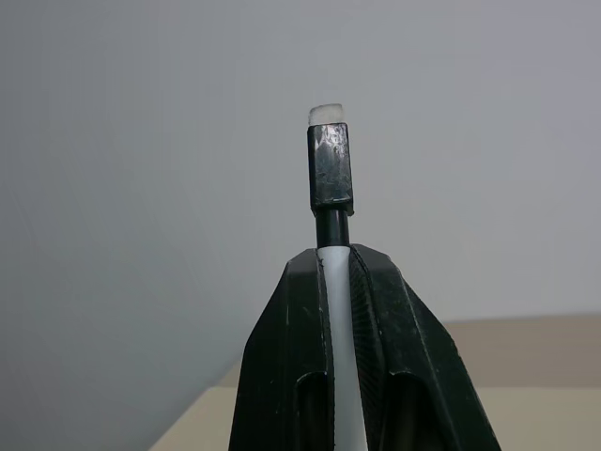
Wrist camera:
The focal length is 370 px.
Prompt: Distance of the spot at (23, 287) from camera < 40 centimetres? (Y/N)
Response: N

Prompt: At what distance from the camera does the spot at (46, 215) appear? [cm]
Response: about 77.9 centimetres

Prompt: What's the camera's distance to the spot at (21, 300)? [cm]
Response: about 82.5 centimetres

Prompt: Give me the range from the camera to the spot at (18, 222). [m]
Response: about 0.800 metres

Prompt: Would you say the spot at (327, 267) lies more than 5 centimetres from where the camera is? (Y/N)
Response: Y

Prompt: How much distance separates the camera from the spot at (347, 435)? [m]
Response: about 0.081 metres

